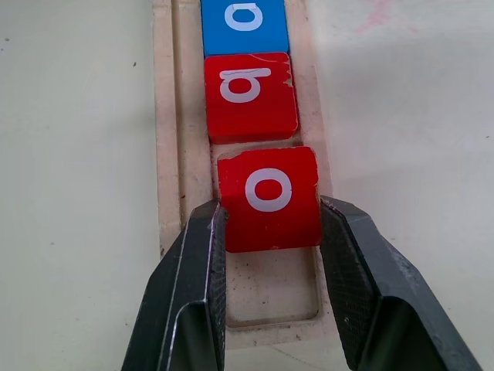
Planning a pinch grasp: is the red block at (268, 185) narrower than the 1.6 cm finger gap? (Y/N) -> N
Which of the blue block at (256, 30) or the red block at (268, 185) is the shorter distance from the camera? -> Depth-wise, of the blue block at (256, 30) and the red block at (268, 185), the nearer is the red block.
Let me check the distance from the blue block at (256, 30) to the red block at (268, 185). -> The blue block at (256, 30) and the red block at (268, 185) are 6.2 cm apart.
